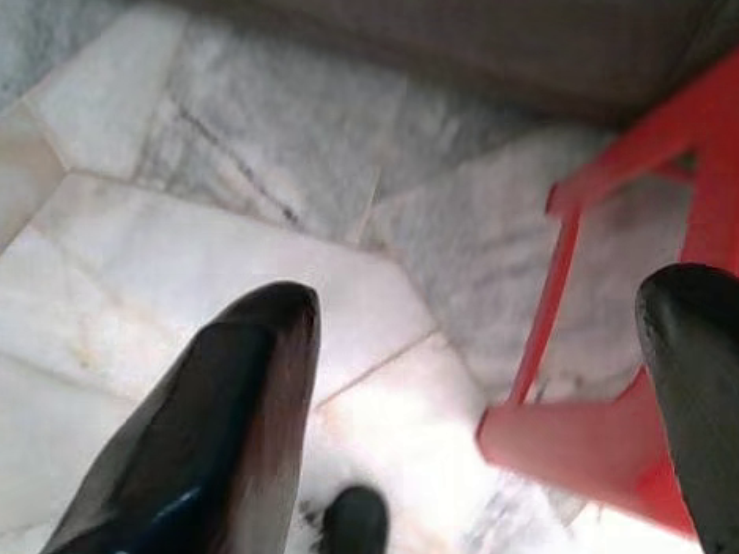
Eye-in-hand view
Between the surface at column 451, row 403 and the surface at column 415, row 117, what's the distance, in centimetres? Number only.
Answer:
33.9
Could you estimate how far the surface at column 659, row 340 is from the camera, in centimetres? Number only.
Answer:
9.3
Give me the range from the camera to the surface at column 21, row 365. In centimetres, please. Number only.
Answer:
77.3
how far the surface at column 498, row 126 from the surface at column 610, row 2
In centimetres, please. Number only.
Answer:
34.2
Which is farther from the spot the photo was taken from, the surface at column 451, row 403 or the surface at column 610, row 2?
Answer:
surface at column 451, row 403
